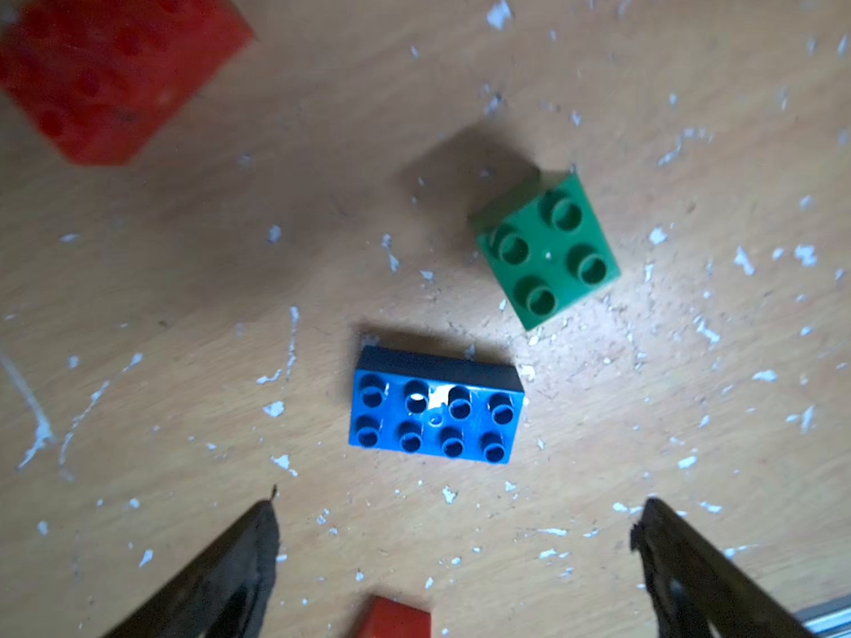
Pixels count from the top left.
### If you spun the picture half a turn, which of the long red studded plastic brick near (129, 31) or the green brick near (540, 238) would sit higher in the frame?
the green brick

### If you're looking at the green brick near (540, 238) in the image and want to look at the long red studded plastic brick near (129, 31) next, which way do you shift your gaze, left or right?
left

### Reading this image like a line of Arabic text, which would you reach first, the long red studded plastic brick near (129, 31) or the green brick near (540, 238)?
the green brick

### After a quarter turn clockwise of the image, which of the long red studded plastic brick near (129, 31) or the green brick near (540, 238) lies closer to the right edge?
the long red studded plastic brick

